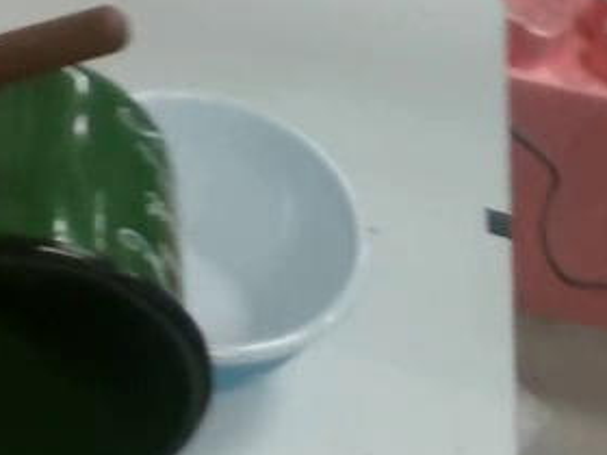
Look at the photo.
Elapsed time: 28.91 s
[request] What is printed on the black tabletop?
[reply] The tabletop is white, with no visible print.
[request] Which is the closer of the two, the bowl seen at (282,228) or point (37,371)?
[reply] It looks like point (37,371) is nearer.
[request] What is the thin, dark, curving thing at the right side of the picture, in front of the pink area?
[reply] It looks like a dark cord or cable.
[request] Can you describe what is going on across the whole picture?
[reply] A shiny green object with a dark rim and a brown rod-like piece above it fills the left side, partly overlapping a bowl on a white surface. To the right, past the edge of the surface, there is something pink with a dark cord in front of it. The image is somewhat blurry.
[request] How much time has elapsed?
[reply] The elapsed time is 28.91 s.
